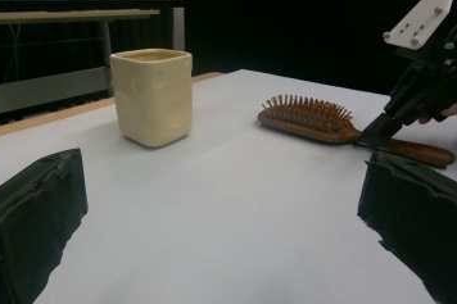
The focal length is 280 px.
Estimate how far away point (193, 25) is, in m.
1.456
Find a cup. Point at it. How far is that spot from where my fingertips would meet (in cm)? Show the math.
Where the fingertips would meet: pixel (220, 168), depth ≈ 11.4 cm
Cup: pixel (152, 82), depth ≈ 31.2 cm
Forward = object depth - fingertip depth = 31.2 - 11.4 = 19.8 cm
Right of the fingertips ≈ -5.9 cm
Down from the fingertips ≈ -8.3 cm
Total distance = √(forward² + right² + down²) = √(19.8² + (-5.9)² + (-8.3)²) = 22.3 cm
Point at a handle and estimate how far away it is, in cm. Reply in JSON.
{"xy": [433, 155], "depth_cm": 32.4}
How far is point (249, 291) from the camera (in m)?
0.184
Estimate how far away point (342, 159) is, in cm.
33.9
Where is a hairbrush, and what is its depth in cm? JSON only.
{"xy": [308, 117], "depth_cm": 37.6}
